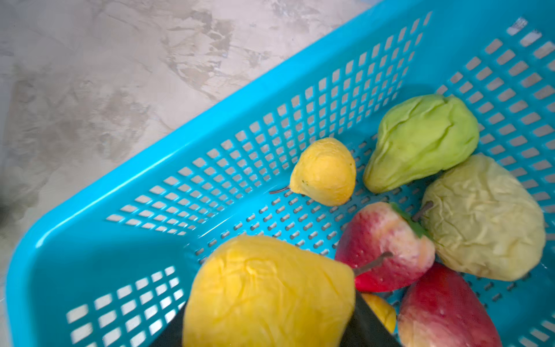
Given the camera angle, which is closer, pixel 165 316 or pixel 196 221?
pixel 165 316

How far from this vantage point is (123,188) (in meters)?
0.11

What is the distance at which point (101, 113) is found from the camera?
0.831 ft

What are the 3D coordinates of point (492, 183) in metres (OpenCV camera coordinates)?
(0.147, 0.008, 0.131)

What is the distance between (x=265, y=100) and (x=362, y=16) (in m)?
0.07

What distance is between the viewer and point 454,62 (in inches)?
6.36

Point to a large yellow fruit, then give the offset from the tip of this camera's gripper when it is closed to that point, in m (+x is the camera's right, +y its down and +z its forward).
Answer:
(267,291), offset (-0.001, -0.016, -0.035)

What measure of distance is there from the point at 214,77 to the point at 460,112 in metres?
0.25

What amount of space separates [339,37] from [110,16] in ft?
1.19

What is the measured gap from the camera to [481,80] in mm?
152

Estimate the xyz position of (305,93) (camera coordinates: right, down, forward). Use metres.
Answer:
(0.021, -0.047, 0.128)

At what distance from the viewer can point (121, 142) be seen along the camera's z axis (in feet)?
0.79

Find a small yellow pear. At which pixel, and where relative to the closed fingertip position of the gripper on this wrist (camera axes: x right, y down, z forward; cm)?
(326, 173), offset (4.1, -4.9, 5.8)

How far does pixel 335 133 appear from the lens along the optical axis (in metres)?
0.19

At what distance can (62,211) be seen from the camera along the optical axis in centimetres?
11.1

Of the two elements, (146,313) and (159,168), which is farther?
(146,313)

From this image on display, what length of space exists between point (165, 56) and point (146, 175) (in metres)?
0.22

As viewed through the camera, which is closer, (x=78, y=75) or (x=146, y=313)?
(x=146, y=313)

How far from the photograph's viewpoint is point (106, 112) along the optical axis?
25.3 cm

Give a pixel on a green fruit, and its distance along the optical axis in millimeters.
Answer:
(421,141), 145 millimeters
